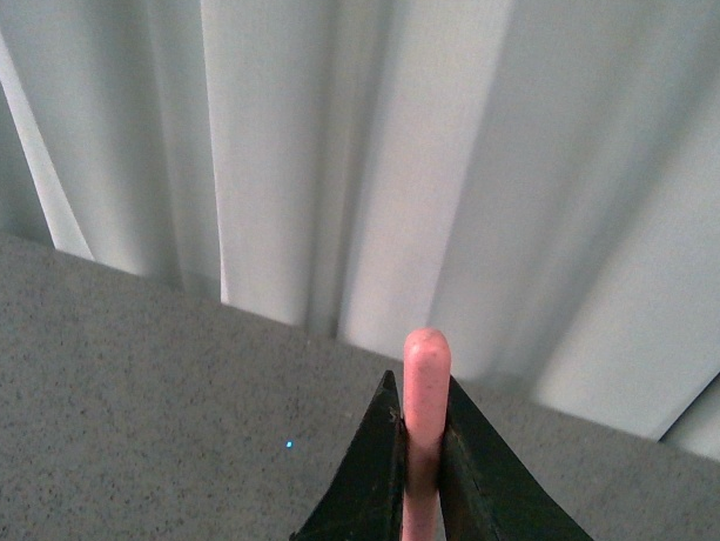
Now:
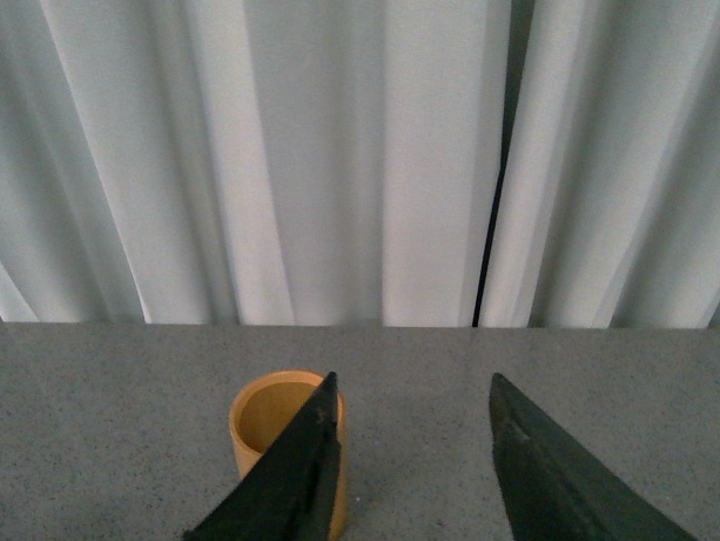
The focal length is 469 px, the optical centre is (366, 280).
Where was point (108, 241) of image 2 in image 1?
[198, 181]
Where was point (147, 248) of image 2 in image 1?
[245, 211]
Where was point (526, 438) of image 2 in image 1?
on the gripper
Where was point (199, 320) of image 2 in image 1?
[288, 316]
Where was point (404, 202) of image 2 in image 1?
[666, 253]
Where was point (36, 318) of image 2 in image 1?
[92, 256]
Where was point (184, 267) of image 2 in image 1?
[289, 248]
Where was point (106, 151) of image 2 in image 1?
[221, 56]
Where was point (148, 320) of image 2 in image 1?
[225, 299]
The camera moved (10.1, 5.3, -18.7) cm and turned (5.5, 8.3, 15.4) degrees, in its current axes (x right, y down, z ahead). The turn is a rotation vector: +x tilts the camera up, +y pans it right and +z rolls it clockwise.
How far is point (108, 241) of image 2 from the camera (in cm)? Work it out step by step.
In image 1: (198, 181)
Lens distortion: small
With the camera's turn undone = (198, 181) rotated by (-5.5, -8.3, -15.4) degrees = (104, 282)
Parallax in y = 282 - 241 = 41 px
Pixels from centre = 282 - 280 = 2 px
Depth = (focal length * move down - pixels from centre * move ahead) / parallax = (469 * 5.3 - 2 * (-18.7)) / 41 = (2485.7 - (-37.4)) / 41 = 2523.1 / 41 = 61.5 cm
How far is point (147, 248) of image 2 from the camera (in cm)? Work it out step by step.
In image 1: (245, 211)
Lens distortion: small
With the camera's turn undone = (245, 211) rotated by (-5.5, -8.3, -15.4) degrees = (162, 299)
Parallax in y = 299 - 248 = 51 px
Pixels from centre = 299 - 280 = 19 px
Depth = (focal length * move down - pixels from centre * move ahead) / parallax = (469 * 5.3 - 19 * (-18.7)) / 51 = (2485.7 - (-355.3)) / 51 = 2841 / 51 = 55.7 cm
